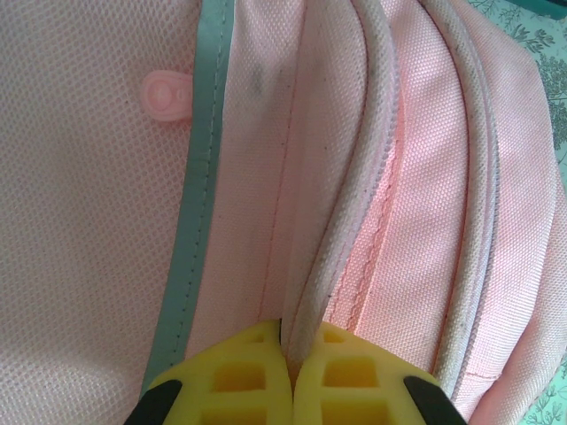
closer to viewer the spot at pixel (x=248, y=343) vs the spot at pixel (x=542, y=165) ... the spot at pixel (x=248, y=343)
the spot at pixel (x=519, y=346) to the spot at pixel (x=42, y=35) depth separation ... 24 mm
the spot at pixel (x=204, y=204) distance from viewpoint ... 97 mm
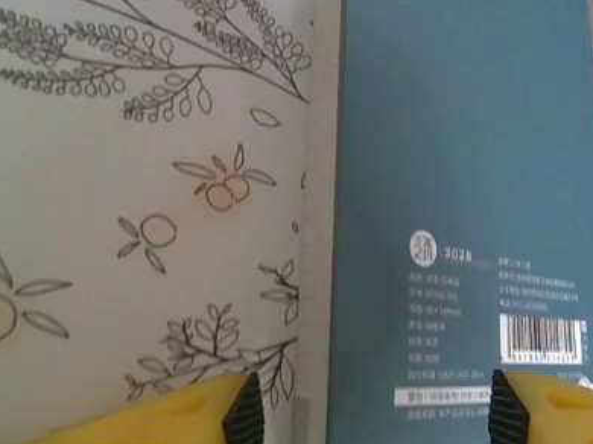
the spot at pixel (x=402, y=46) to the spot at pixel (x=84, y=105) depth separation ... 22 mm
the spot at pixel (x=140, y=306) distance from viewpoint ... 100 mm
